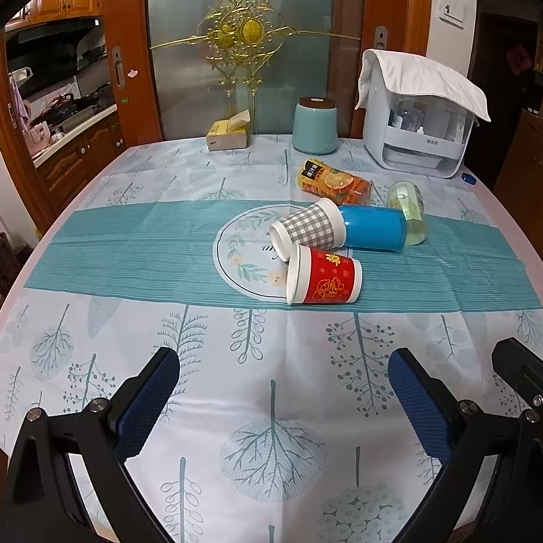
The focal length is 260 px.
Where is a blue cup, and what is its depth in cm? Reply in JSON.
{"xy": [373, 227], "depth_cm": 34.0}
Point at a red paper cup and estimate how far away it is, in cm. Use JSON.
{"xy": [319, 276], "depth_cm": 27.5}
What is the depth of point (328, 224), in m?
0.327
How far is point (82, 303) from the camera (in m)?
0.306
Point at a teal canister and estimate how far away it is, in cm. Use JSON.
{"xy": [314, 132], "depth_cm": 54.8}
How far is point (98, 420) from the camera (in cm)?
5.8
